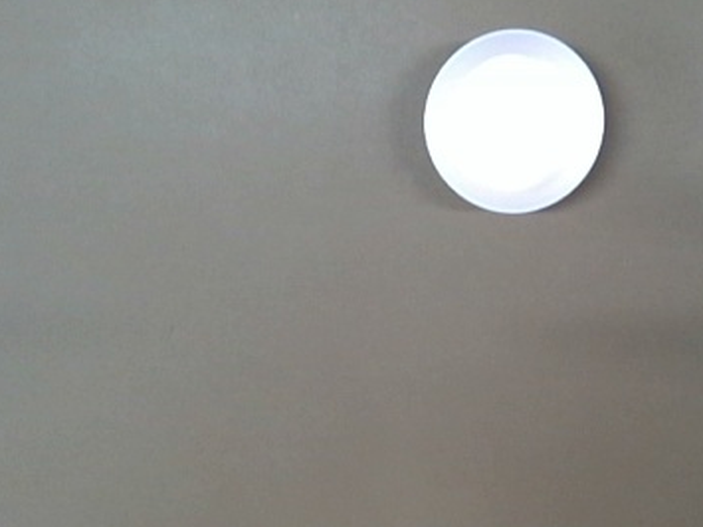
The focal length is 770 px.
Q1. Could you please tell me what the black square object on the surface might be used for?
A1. It's actually white and round.

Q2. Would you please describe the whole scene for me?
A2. A single round, white, dish-like object sits on a plain grey-brown surface, towards the upper right of the view. The rest of the surface is empty.

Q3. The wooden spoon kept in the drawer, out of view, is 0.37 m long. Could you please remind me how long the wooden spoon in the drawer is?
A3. The wooden spoon is 0.37 m long.

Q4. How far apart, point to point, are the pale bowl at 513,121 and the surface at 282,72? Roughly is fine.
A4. 172 millimetres

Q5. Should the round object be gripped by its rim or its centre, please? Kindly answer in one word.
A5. Rim

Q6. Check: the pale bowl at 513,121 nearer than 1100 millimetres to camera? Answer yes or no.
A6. yes

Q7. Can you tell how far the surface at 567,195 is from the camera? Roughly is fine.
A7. 553 millimetres

